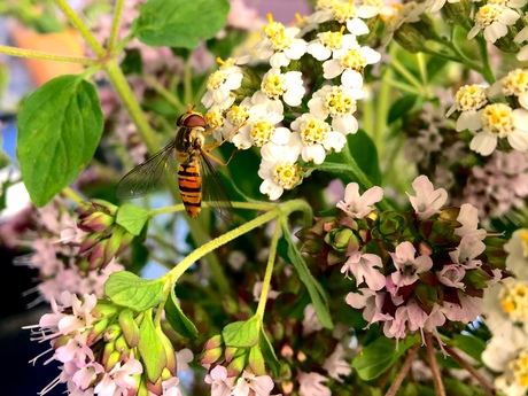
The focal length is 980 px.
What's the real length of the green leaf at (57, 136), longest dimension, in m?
0.015 meters
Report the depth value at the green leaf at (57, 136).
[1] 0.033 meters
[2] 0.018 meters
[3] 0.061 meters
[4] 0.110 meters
4
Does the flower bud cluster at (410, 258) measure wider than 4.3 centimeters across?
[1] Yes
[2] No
2
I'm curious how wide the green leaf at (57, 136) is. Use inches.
0.4 inches
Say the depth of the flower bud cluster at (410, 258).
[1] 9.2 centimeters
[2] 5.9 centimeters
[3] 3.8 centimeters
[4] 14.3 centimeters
1
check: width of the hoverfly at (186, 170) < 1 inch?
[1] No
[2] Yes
2
